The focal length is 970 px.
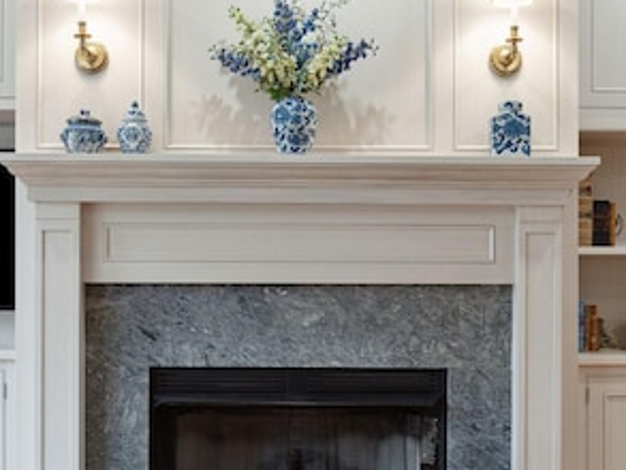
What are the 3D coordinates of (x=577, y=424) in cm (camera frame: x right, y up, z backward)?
(100, -71, -359)

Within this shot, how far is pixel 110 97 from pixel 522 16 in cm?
155

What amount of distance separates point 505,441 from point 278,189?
125cm

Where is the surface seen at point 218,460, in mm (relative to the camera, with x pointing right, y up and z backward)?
(-360, -863, -3665)

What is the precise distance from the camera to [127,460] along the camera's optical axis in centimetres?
353

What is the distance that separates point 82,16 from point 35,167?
1.98 feet

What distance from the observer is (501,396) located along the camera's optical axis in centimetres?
358

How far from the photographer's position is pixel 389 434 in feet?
12.1

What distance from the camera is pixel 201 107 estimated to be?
3603 mm

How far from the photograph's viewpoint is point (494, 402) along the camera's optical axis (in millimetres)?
3579

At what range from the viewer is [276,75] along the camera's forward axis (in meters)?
3.47

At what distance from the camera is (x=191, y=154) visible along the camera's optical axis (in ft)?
11.4

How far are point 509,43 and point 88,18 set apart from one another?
60.5 inches

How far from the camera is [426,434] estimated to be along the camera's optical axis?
362 cm

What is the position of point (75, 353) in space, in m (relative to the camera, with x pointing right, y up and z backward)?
(-0.85, -0.43, -3.49)

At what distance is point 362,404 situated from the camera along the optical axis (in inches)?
140

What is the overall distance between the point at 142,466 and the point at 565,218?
181 centimetres

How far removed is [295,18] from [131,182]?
825 millimetres
